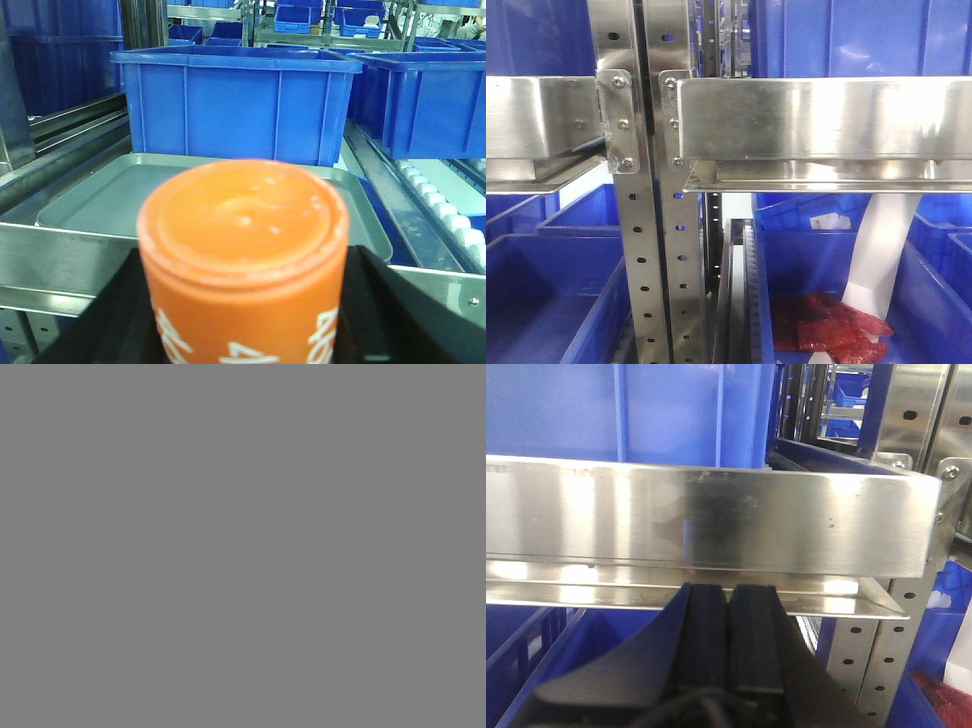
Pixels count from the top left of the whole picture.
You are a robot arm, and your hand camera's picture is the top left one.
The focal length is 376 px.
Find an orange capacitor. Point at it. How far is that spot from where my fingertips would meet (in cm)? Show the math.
Where the fingertips would meet: at (243, 263), depth: about 12.0 cm
Orange capacitor: at (243, 242), depth: about 7.6 cm
Forward = object depth - fingertip depth = 7.6 - 12.0 = -4.4 cm
Right of the fingertips: about 0.0 cm
Down from the fingertips: about -1.5 cm
Total distance = sqrt(forward^2 + right^2 + down^2) = sqrt((-4.4)^2 + 0.0^2 + (-1.5)^2) = 4.6 cm
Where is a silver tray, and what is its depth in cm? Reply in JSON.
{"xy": [91, 197], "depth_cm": 46.8}
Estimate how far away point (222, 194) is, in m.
0.091
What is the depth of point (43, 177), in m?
0.510
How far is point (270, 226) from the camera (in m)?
0.081
